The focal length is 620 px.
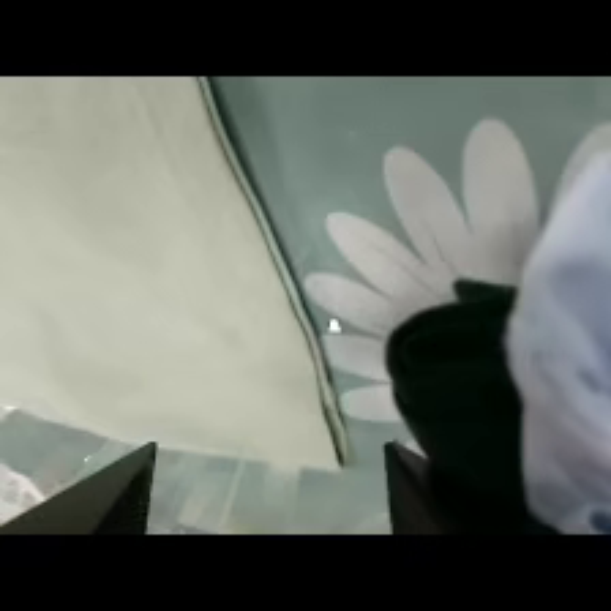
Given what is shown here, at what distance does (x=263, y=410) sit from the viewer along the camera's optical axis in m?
0.235

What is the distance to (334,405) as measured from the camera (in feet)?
0.701

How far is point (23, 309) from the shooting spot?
0.264 metres

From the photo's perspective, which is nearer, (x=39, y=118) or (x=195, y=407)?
(x=39, y=118)

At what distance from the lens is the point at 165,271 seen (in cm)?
20.6

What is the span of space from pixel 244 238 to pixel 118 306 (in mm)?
71

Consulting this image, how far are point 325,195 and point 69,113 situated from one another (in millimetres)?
79

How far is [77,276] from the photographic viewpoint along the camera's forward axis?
0.230 metres

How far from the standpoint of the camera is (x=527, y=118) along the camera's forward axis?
0.126 metres

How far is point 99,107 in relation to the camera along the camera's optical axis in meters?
0.173

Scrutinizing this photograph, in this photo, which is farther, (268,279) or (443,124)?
(268,279)

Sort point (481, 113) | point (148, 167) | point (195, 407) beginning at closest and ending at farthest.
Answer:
point (481, 113), point (148, 167), point (195, 407)

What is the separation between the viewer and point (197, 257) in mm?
195

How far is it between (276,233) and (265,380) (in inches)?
2.52

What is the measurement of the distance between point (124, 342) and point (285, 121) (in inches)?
4.89

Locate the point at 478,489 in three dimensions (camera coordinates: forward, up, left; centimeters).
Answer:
(14.4, -3.5, -4.9)

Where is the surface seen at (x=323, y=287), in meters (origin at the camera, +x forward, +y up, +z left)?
(0.180, 0.015, -0.017)

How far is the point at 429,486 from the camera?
0.523ft

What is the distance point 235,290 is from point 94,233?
0.177ft

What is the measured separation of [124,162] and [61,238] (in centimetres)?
5.1

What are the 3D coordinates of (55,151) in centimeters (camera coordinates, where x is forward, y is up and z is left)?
(19.2, 5.8, 6.4)

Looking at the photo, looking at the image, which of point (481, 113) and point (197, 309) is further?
point (197, 309)

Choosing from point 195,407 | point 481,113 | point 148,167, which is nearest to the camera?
point 481,113
